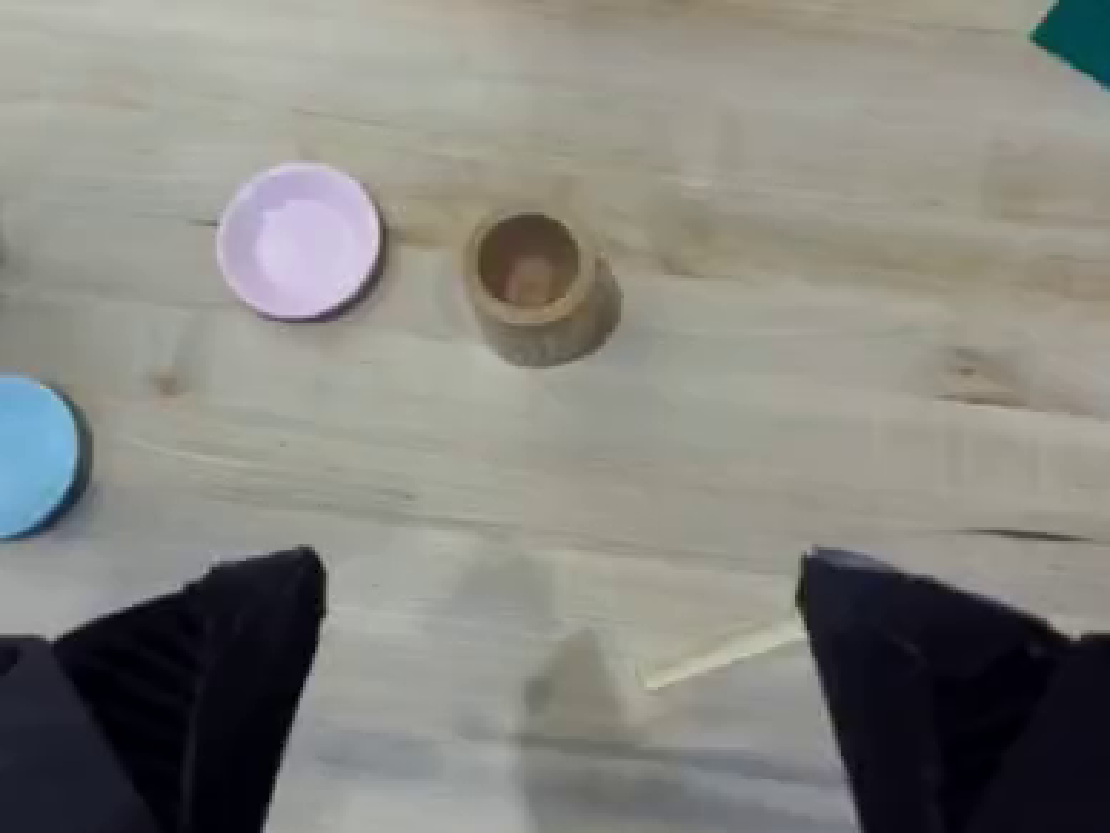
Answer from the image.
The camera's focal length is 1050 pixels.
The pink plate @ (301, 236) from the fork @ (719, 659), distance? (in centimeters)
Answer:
28.2cm
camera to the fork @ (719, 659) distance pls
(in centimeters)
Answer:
46.2cm
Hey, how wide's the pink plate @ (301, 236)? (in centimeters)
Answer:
8.2cm
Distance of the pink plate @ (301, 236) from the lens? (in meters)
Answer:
0.507m
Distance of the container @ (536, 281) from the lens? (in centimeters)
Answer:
47.7cm
